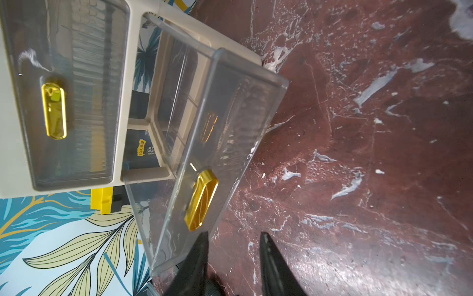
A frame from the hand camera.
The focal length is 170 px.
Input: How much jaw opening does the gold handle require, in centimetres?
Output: 1.4 cm
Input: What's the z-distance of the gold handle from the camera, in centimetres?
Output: 11.6 cm
